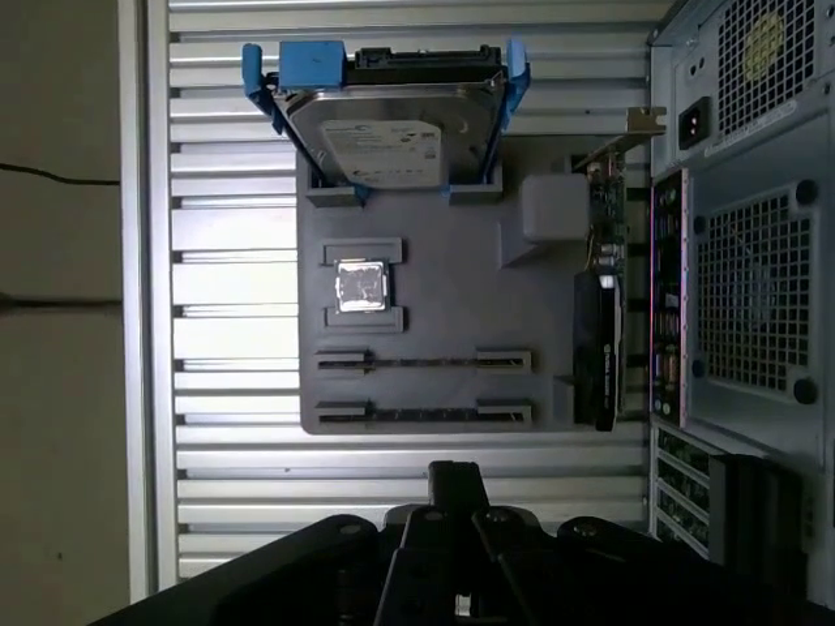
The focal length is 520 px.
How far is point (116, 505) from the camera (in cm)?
119.7
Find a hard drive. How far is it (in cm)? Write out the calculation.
Position in the image: (381, 118)
Opposite edges: (270, 116), (510, 116)
Apparent size = 510 - 270 = 240 px
True size: about 11.0 cm
Distance from the camera = focal length * true size / apparent size = 520 * 11.0 / 240 = 23.8 cm
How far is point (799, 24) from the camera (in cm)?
23.5
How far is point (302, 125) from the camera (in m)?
0.243
